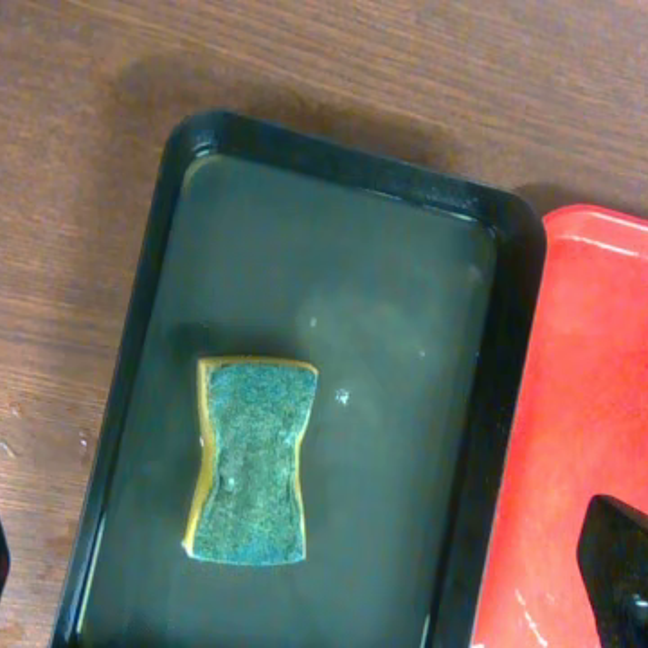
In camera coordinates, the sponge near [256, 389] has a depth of 0.27 m.
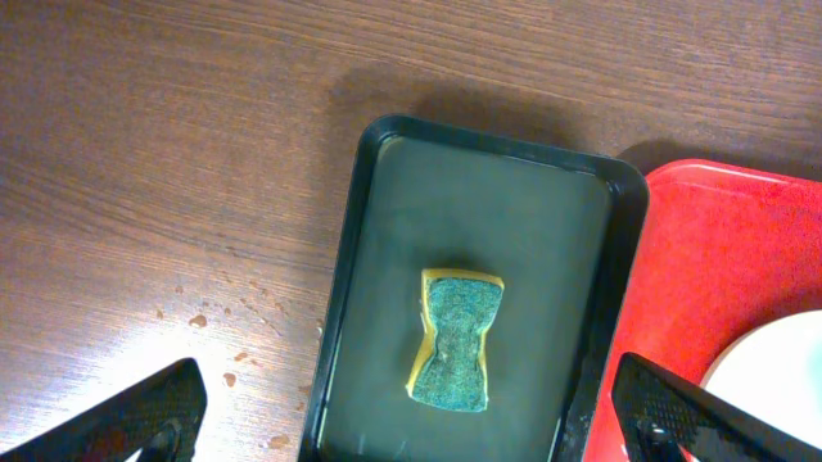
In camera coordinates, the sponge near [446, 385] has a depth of 0.29 m.
